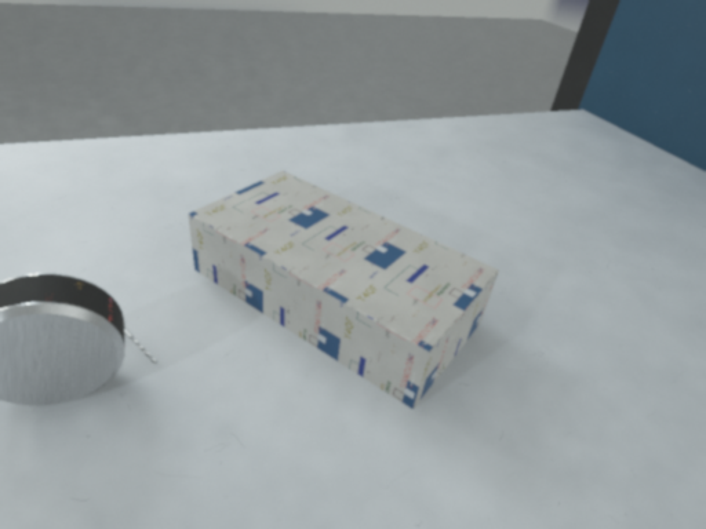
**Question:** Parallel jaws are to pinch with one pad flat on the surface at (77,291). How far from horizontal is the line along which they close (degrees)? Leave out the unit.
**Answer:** 56

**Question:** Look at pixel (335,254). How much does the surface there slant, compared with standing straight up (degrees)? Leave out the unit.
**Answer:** 90

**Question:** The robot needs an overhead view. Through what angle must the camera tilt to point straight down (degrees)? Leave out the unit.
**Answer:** 53

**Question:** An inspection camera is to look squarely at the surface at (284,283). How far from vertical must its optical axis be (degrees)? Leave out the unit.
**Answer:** 90

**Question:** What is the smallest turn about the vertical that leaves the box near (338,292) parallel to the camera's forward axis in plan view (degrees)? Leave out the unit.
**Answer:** 58

